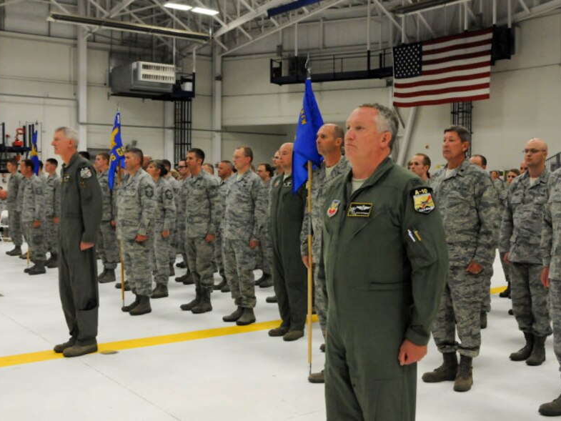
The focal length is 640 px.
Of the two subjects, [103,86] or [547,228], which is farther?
[103,86]

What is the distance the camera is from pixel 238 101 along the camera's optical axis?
70.4ft

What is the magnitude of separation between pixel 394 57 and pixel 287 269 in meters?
12.6

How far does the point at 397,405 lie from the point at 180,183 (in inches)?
309

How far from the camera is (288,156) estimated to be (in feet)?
18.4

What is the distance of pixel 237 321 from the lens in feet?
20.3

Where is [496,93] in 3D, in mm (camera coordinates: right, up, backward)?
(5604, 3043, -16557)

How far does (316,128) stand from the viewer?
483 centimetres

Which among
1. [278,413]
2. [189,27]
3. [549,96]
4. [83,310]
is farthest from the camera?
[189,27]

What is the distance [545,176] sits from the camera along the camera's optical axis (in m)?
5.18

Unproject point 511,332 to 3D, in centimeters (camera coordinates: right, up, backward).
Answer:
(215, -114, -593)

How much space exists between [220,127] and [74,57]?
16.7 ft

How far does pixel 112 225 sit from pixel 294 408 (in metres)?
5.72

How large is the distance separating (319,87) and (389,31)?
9.42 ft

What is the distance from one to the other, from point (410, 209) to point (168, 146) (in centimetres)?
1939

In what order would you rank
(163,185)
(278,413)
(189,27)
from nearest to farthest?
1. (278,413)
2. (163,185)
3. (189,27)

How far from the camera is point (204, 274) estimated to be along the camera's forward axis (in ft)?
22.2

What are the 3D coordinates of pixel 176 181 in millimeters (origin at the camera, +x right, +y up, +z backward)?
(-1610, 452, -9891)

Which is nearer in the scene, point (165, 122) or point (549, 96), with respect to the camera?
point (549, 96)

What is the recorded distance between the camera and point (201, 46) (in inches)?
817

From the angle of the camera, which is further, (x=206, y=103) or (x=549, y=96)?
(x=206, y=103)

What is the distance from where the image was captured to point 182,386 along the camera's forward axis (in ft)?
14.2

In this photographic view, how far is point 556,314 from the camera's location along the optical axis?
12.7 feet
